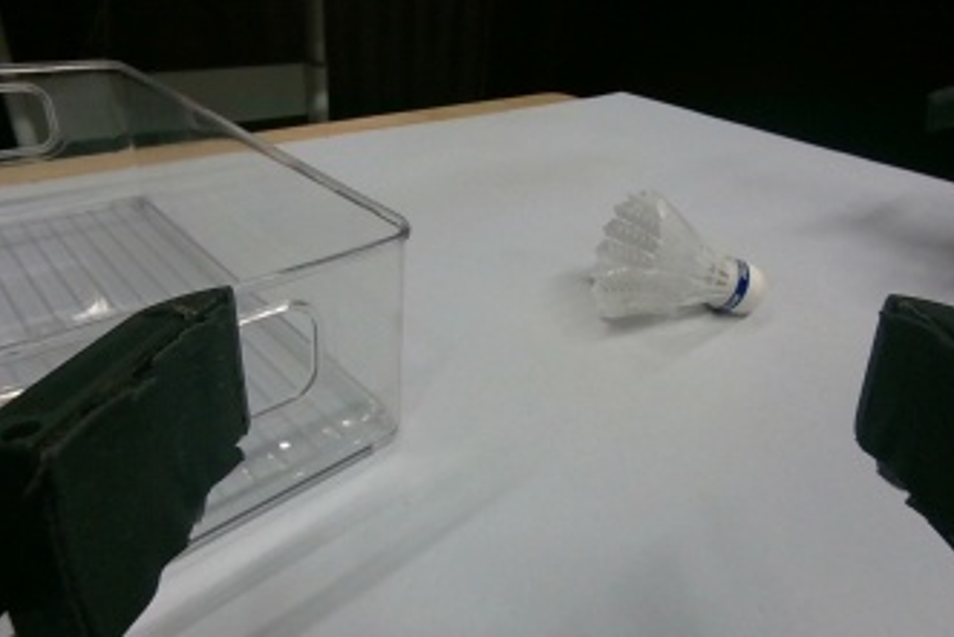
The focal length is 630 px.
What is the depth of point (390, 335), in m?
0.19
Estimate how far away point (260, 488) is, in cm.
18.0
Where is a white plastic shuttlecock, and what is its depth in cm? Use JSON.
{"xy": [661, 272], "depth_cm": 28.5}
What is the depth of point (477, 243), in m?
0.35
